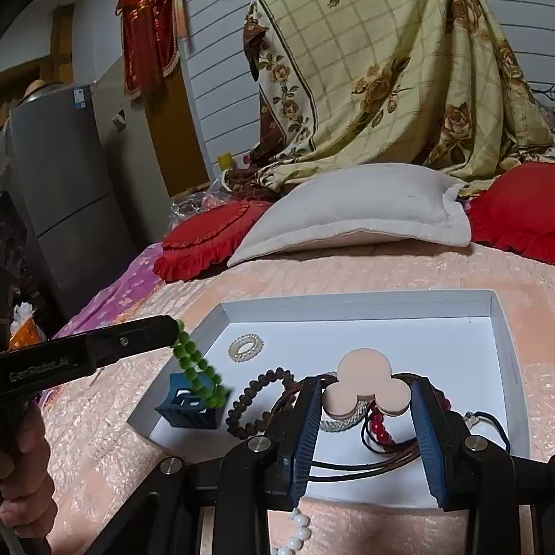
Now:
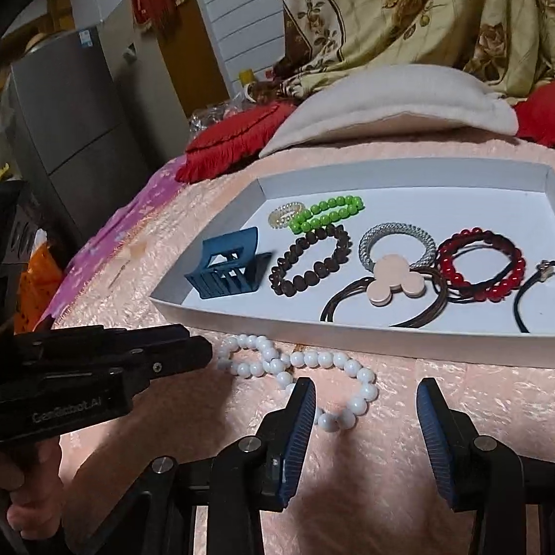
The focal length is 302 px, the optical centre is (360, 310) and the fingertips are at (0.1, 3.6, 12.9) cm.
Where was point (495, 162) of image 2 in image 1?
[440, 293]
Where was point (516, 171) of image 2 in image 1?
[461, 300]
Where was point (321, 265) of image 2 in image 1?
[268, 414]
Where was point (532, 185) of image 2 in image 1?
[477, 311]
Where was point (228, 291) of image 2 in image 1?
[192, 425]
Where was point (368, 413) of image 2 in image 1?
[303, 549]
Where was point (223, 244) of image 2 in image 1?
[187, 381]
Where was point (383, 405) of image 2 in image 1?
[314, 543]
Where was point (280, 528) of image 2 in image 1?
out of view
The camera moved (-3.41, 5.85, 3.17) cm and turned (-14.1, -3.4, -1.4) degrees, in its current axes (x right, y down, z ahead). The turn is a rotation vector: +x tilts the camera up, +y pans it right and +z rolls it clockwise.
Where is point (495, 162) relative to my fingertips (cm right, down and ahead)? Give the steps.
In image 1: (440, 293)
Lens distortion: too large to triangulate
Depth by eye ≈ 24.7 cm
Right of the camera ≈ 13.1 cm
Down from the camera ≈ -14.4 cm
Offset = (right, down, depth) − fingertips = (13.1, -14.4, 24.7) − (0.1, 3.6, 12.9) = (13.0, -18.0, 11.8) cm
Between the fingers? no
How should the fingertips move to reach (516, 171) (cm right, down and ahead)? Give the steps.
In image 1: (461, 300)
Lens distortion: too large to triangulate
Depth by eye ≈ 24.5 cm
Right of the camera ≈ 15.3 cm
Down from the camera ≈ -13.6 cm
Offset = (right, down, depth) − fingertips = (15.3, -13.6, 24.5) − (0.1, 3.6, 12.9) = (15.2, -17.2, 11.6) cm
Between the fingers? no
